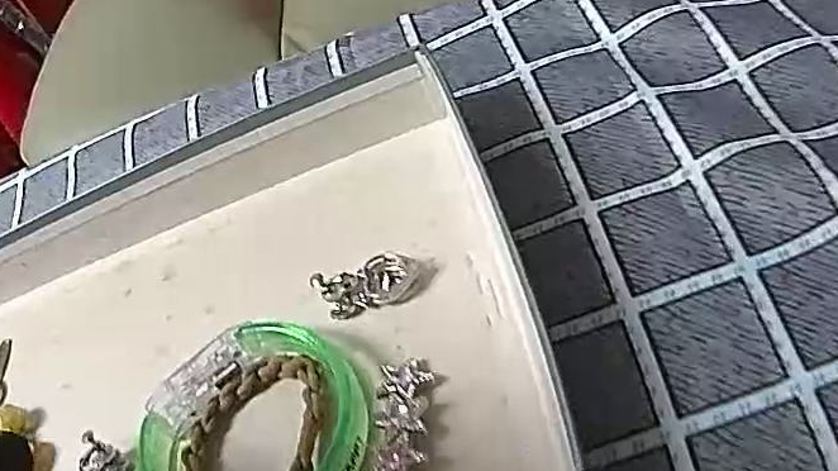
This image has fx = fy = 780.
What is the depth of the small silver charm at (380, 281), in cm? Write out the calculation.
Physical span ≈ 3.5 cm
Edge pixels: (323, 298), (425, 269)
Apparent span = √((425 - 323)² + (298 - 269)²) = 106 px
Depth = focal length × physical span / apparent span = 780 × 3.5 / 106 = 25.8 cm
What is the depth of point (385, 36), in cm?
35.6
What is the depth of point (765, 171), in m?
0.219
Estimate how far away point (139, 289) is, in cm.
31.5
